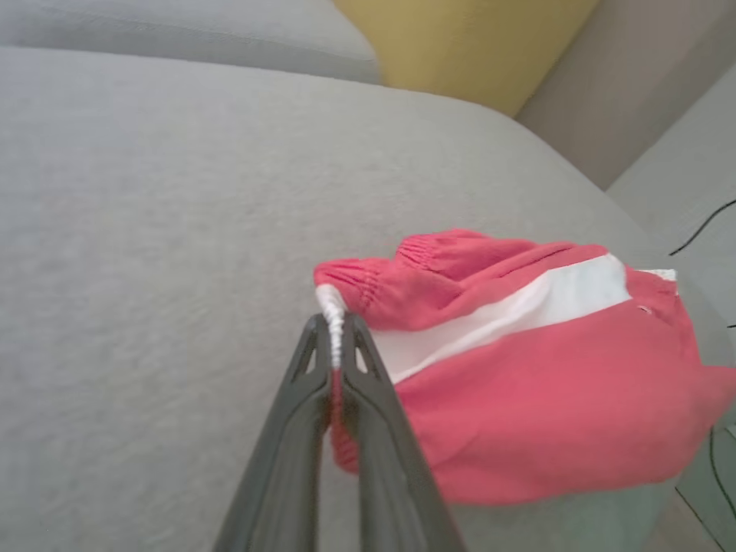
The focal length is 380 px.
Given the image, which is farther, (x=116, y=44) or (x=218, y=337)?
(x=116, y=44)

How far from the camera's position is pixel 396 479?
2.39 inches

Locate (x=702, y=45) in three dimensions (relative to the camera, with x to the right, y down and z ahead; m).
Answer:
(0.589, -0.407, 0.689)

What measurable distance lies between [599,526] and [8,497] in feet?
0.905

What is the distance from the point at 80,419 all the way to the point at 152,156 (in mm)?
160

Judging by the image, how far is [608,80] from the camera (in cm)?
73.7

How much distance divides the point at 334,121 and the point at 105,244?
0.239 m

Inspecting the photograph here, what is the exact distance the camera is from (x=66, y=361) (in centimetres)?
12.8

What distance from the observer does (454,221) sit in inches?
12.26

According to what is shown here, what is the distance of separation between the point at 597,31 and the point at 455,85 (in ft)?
0.980

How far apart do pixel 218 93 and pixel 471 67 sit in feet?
1.764

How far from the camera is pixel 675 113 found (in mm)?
830

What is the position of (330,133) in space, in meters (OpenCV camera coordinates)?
(-0.033, -0.122, 0.324)

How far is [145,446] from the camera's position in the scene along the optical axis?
0.124 m

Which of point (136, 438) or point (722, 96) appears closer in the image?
point (136, 438)

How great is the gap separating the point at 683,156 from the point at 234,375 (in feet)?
3.592

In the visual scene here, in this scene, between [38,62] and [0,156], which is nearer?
[0,156]

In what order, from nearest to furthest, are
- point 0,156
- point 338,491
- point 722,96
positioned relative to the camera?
point 338,491 < point 0,156 < point 722,96

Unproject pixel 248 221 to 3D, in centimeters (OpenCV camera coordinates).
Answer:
(-6.9, -3.2, 21.2)

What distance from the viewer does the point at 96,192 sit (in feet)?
0.595

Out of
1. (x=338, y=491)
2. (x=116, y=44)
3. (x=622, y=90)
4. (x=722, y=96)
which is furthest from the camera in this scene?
(x=722, y=96)

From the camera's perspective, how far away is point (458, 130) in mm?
472

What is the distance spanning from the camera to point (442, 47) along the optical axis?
2.141 feet
